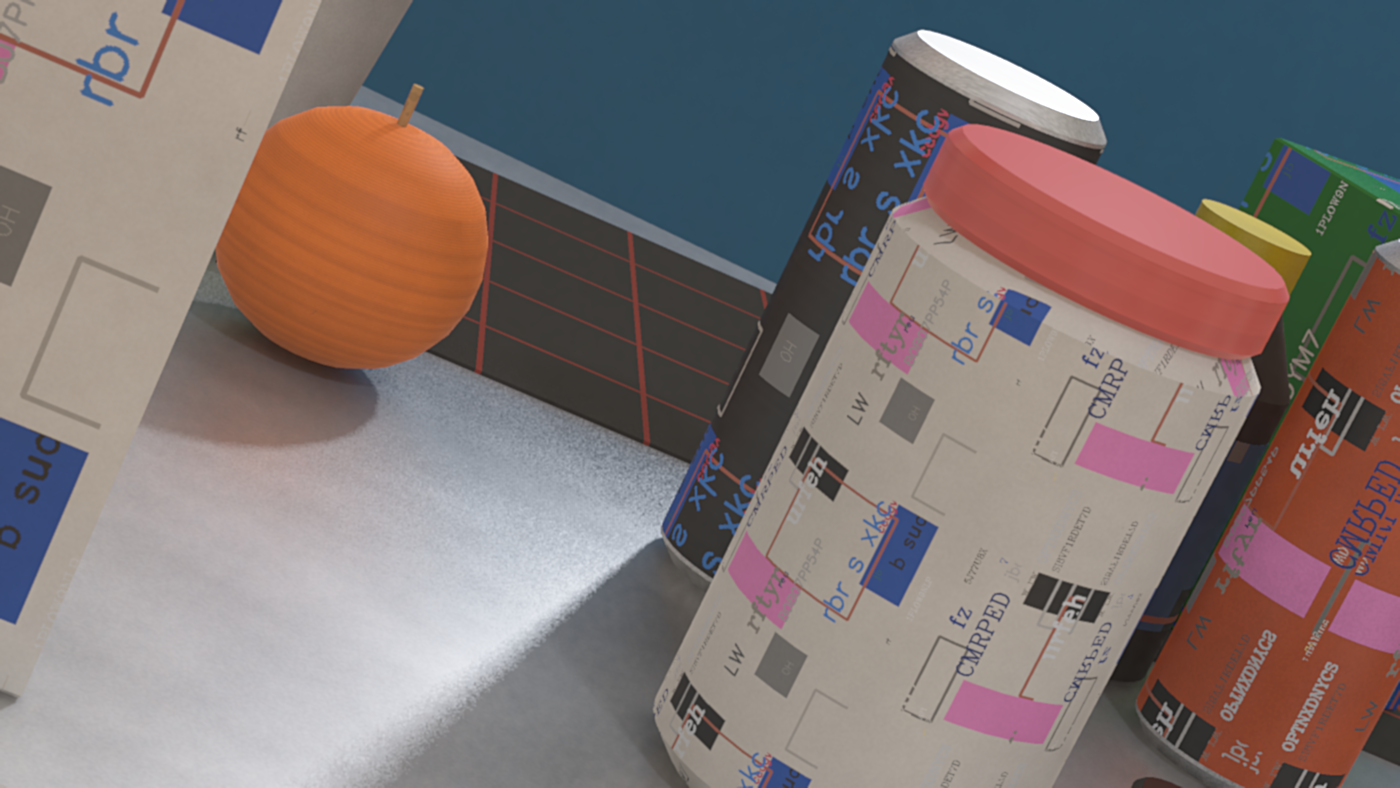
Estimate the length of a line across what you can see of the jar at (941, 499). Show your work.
Actual size ≈ 7.6 cm
Edge pixels: (788, 425), (1148, 600)
Size in the image = √((1148 − 788)² + (600 − 425)²) = 400 px
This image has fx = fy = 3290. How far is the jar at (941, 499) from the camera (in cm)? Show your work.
Distance from the camera = focal length × actual size / size in the image = 3290 × 7.6 / 400 = 62.5 cm
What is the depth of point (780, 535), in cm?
62.1
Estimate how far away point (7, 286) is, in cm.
52.0
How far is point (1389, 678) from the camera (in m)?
0.780
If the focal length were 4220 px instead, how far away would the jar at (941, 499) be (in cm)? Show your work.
Distance from the camera = focal length × actual size / size in the image = 4220 × 7.6 / 400 = 80.2 cm
